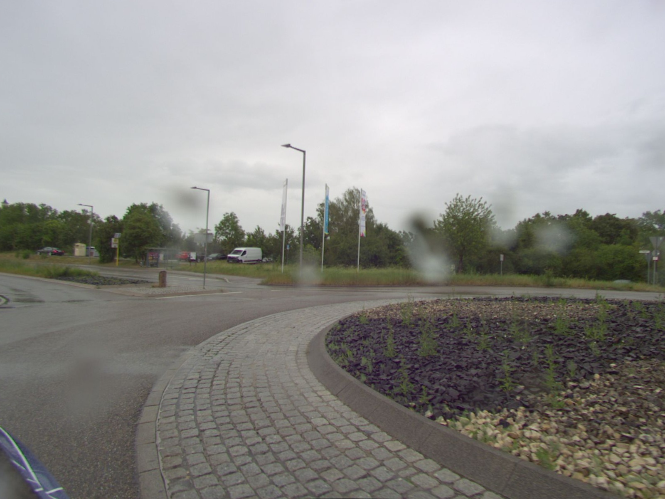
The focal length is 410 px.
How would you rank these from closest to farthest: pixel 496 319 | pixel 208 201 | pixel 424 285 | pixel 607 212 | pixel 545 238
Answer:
pixel 496 319 → pixel 424 285 → pixel 208 201 → pixel 545 238 → pixel 607 212

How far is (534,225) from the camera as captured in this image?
6825cm

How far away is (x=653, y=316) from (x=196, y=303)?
42.9 feet

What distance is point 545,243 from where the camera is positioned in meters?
59.9

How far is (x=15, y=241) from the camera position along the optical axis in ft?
267

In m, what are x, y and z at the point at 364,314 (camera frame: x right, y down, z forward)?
(0.81, 1.59, 10.41)

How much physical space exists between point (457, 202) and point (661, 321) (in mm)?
29513

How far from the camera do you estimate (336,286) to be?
24.6 m

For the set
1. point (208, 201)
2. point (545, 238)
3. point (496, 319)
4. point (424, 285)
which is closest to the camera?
point (496, 319)

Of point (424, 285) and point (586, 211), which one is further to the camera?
point (586, 211)

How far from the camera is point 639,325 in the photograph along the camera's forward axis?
672 cm

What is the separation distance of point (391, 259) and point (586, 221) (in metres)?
40.3

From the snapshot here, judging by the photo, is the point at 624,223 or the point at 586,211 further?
the point at 586,211

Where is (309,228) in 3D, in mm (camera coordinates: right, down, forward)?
(-4206, -3757, 78143)

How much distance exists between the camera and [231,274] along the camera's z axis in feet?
121

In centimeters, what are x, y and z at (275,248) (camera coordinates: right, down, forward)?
(-887, -20, 6551)

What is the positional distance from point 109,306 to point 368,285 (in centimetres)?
1400

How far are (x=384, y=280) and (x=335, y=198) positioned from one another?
111ft

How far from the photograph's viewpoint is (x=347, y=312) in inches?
466

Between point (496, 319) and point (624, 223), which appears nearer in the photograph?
point (496, 319)

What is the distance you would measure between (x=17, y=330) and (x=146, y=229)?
49205 mm

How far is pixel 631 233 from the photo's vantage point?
222 ft

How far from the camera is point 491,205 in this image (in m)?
34.5
